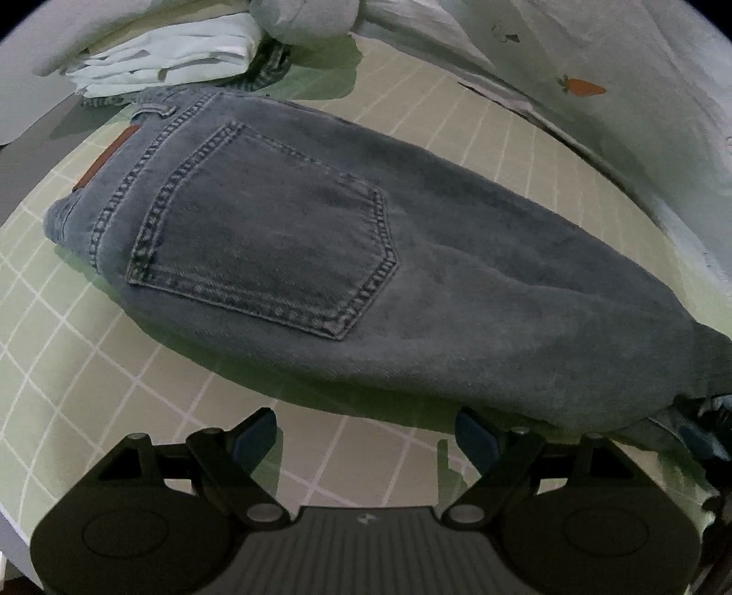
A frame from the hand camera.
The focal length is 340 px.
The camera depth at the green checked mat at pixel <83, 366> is 15.5 cm.
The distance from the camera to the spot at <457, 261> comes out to 21.2 cm.
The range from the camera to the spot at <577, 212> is 31.6 cm.
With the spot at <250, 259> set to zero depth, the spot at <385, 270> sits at 2.8 cm.
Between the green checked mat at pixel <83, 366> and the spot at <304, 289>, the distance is 14.0 cm.
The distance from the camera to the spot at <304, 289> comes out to 16.3 cm.
